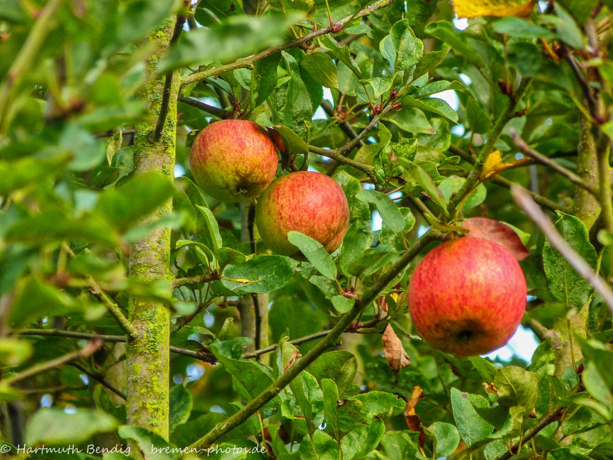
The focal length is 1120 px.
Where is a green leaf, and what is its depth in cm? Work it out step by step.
Pixel: (228, 40)
Endpoints: (159, 64), (302, 17)
Span in the image = sqrt((302 - 159)**2 + (64 - 17)**2) = 151 px
Physical span ~ 7.0 cm
Depth = focal length * physical span / span in the image = 1120 * 7.0 / 151 = 51.9 cm
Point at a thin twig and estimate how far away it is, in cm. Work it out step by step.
Pixel: (168, 82)
Endpoints: (157, 141), (180, 15)
Span in the image = sqrt((180 - 157)**2 + (141 - 15)**2) = 128 px
Physical span ~ 9.0 cm
Depth = focal length * physical span / span in the image = 1120 * 9.0 / 128 = 78.8 cm
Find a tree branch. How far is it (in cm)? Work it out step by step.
Pixel: (316, 348)
Endpoints: (191, 448), (434, 234)
Span in the image = sqrt((434 - 191)**2 + (448 - 234)**2) = 324 px
Physical span ~ 19.6 cm
Depth = focal length * physical span / span in the image = 1120 * 19.6 / 324 = 67.8 cm
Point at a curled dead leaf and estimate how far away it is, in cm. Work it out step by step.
Pixel: (496, 235)
Endpoints: (466, 219), (529, 252)
Span in the image = sqrt((529 - 466)**2 + (252 - 219)**2) = 71 px
Physical span ~ 5.0 cm
Depth = focal length * physical span / span in the image = 1120 * 5.0 / 71 = 78.9 cm
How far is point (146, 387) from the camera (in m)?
0.786
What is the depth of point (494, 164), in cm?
66.3
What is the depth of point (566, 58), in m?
0.627
